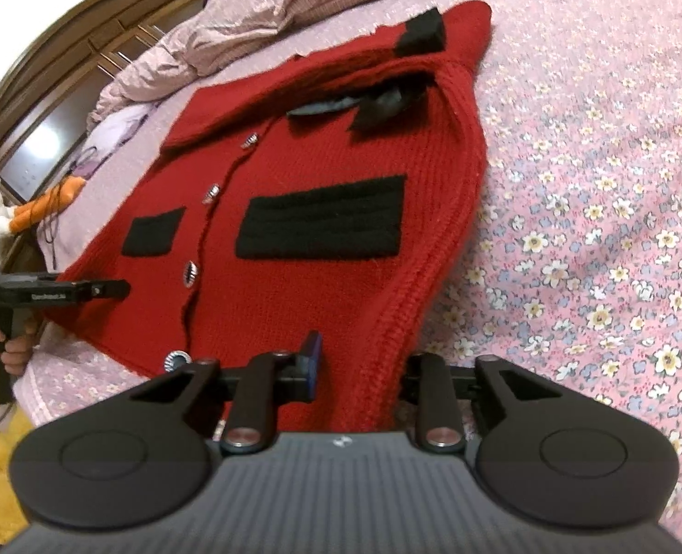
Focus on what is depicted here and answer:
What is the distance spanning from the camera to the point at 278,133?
0.29 metres

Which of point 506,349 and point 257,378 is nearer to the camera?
point 257,378

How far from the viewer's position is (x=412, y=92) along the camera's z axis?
221 mm

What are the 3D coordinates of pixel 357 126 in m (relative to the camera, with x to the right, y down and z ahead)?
(0.012, -0.105, 0.223)

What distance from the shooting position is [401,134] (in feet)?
0.67

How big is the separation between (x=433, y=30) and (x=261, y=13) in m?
0.60

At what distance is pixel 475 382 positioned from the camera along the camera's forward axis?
8.8 centimetres

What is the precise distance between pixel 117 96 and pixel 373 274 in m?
1.24

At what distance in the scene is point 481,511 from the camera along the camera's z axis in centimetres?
3.9

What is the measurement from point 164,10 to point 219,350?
6.268 feet

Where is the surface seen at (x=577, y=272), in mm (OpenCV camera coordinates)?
(100, 0, 121)

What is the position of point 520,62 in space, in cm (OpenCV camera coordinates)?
(14.7, -17.1, 21.0)

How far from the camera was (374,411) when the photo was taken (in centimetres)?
9.1

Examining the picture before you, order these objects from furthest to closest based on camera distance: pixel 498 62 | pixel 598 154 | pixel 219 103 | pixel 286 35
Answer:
pixel 286 35
pixel 219 103
pixel 498 62
pixel 598 154

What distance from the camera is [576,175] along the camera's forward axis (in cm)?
13.9

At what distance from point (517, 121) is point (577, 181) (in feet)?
0.22

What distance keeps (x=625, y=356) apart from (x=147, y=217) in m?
0.40

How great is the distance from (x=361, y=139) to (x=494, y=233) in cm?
12.0

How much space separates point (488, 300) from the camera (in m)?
0.14

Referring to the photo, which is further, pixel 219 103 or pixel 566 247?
pixel 219 103

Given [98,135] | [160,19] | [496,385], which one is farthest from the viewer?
[160,19]

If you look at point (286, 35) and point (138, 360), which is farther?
point (286, 35)

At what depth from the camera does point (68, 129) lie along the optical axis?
93.9 cm
